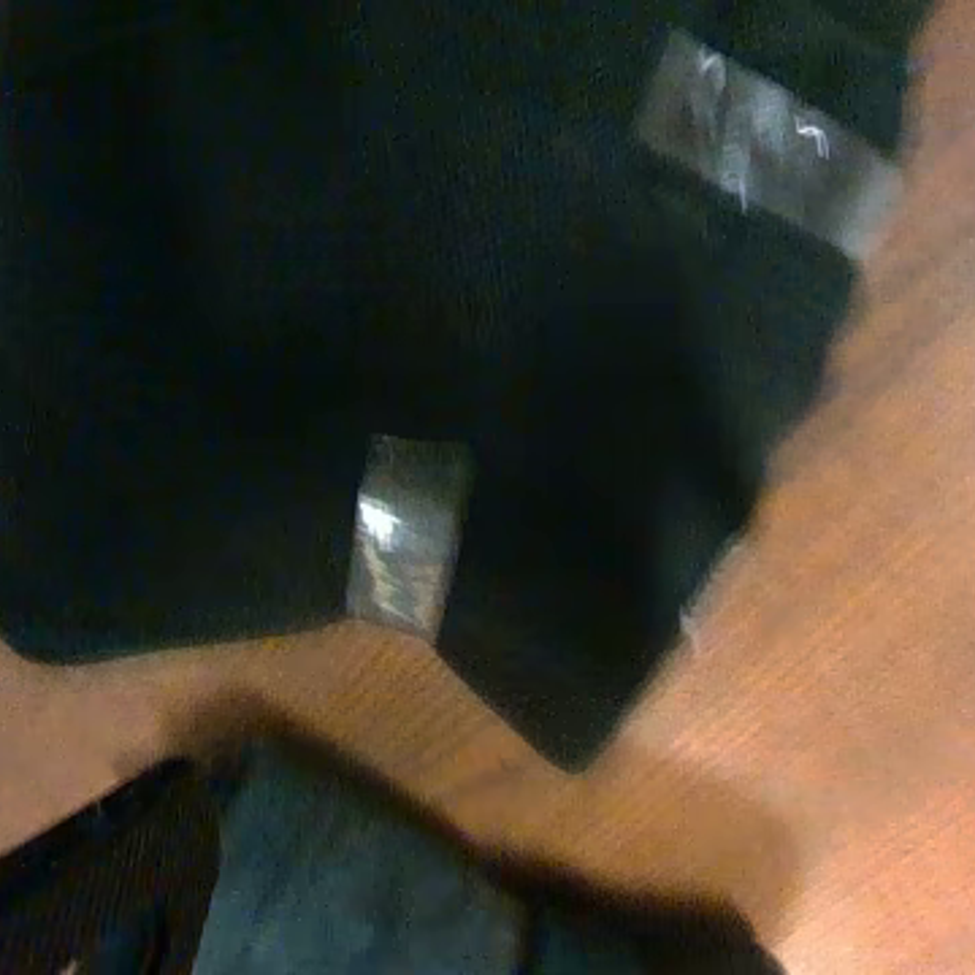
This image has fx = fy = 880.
* **vertical aim offset for the black garment at pixel (331, 231), gripper frame:** up: 5 centimetres
* **the black garment at pixel (331, 231) horizontal side vs hand:** left
* **the black garment at pixel (331, 231) forward offset from the jaw tips along the tool axis:** 9 centimetres
